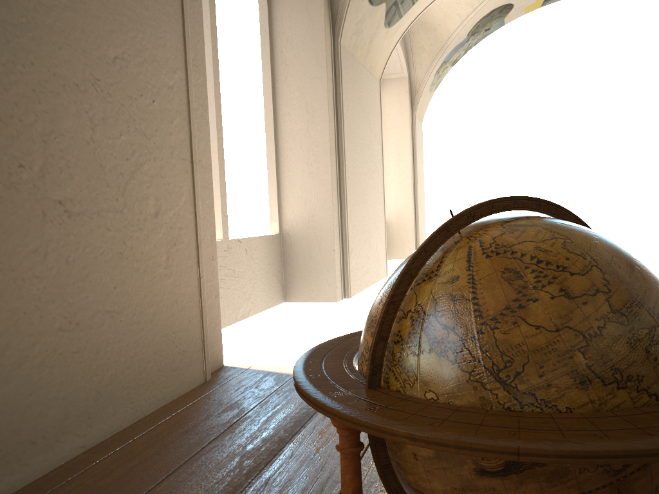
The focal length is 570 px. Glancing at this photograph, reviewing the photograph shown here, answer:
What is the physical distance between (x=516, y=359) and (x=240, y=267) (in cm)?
689

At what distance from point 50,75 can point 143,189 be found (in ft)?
3.47

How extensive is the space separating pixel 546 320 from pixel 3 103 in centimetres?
302

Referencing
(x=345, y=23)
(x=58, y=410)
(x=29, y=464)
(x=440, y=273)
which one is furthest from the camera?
(x=345, y=23)

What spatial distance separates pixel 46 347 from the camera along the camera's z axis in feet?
10.9

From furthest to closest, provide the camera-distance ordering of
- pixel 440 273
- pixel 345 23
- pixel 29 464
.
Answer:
pixel 345 23 > pixel 29 464 > pixel 440 273

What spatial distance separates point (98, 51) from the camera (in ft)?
12.4

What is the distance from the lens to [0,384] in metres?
3.01

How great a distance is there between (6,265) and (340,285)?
6.59 metres

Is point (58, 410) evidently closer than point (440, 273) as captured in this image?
No

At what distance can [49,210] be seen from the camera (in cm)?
335

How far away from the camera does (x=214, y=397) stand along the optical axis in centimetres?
454

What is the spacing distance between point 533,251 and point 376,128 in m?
10.7

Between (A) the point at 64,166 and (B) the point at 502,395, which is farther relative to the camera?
(A) the point at 64,166

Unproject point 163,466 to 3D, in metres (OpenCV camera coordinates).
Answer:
(-0.97, 1.21, 3.31)

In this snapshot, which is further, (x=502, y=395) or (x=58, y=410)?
(x=58, y=410)

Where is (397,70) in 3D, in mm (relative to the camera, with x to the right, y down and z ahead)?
(1925, -5332, 16177)

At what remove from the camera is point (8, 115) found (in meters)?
3.09

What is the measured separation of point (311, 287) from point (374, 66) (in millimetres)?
5036

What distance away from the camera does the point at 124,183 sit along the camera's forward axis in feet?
13.1

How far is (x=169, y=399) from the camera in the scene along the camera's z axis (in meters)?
4.48

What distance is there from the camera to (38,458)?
10.6ft

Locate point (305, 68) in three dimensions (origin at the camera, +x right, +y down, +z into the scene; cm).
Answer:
(-38, -299, 899)
